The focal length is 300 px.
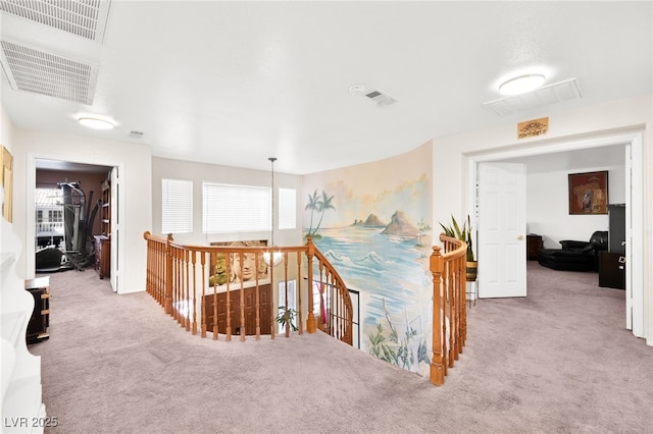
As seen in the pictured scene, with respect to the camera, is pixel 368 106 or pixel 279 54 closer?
pixel 279 54

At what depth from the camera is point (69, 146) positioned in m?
4.29

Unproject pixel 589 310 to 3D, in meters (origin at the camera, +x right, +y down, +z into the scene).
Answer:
(3.38, 1.20, 3.86)

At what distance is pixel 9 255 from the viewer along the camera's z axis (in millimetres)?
1004

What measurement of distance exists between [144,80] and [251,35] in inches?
50.8

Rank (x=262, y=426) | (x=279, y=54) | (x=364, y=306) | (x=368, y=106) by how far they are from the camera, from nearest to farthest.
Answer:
(x=262, y=426) < (x=279, y=54) < (x=368, y=106) < (x=364, y=306)

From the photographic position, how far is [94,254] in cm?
706

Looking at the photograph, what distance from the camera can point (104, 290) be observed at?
4.91 meters

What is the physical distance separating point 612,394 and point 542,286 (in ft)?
11.3

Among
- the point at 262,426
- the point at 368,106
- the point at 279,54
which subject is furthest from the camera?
the point at 368,106

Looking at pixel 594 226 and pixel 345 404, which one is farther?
pixel 594 226

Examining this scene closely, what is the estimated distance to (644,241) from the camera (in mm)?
2961

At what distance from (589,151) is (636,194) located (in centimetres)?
336

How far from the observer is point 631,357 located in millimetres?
2615

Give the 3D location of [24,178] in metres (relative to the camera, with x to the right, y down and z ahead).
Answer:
(-3.99, -0.51, 3.97)

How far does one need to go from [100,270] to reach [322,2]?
6.30 metres

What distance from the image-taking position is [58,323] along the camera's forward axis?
3.47 m

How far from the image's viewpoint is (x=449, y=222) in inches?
172

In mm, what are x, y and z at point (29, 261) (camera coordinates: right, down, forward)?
(-4032, 602, 4070)

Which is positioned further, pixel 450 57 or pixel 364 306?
pixel 364 306

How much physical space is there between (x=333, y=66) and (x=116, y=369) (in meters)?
3.05

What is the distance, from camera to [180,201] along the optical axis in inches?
248

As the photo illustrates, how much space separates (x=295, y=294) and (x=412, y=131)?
596 cm
